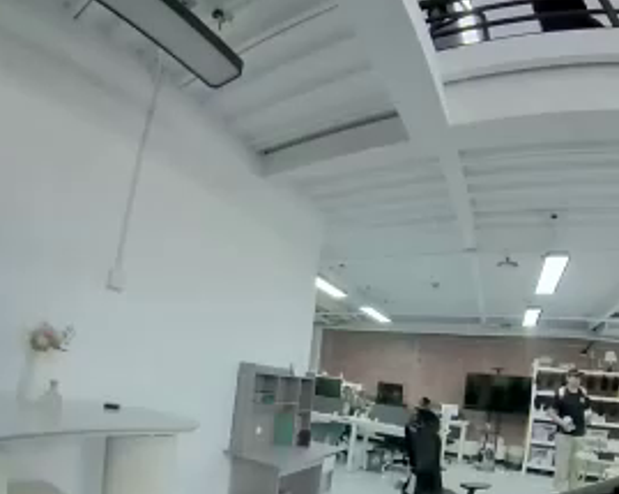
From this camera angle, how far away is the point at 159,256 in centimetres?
169.5

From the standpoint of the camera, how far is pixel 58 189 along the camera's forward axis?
1.276m

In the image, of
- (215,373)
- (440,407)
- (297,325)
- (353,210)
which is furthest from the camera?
(440,407)

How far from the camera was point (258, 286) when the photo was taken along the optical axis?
2.388 metres

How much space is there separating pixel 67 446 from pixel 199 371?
84.4 centimetres

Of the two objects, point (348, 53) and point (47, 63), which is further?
point (348, 53)

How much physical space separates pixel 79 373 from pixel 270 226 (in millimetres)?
1689

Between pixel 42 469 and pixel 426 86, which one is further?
pixel 426 86

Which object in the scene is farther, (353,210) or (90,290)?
(353,210)

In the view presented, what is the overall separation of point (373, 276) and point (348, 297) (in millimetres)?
407

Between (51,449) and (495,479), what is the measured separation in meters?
4.944

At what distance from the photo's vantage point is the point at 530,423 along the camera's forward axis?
4259 millimetres

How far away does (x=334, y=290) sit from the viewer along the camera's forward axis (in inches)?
165.95

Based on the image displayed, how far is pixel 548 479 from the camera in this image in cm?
389.8

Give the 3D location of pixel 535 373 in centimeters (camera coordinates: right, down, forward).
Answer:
(319.1, 154.8, 433.8)

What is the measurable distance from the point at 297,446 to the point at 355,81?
238.1 cm

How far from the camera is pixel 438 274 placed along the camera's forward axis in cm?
422.2

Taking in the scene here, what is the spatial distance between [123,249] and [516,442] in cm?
551.1

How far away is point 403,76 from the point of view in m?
1.624

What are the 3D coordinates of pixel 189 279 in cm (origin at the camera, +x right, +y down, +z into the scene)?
(-65.6, 16.1, 185.3)

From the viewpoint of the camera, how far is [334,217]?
11.338 feet

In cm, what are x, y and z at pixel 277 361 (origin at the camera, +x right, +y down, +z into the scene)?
(-22.6, 84.8, 248.3)

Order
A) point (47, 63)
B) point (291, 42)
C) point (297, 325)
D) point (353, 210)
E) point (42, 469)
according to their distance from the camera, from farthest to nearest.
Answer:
point (353, 210) → point (297, 325) → point (291, 42) → point (47, 63) → point (42, 469)
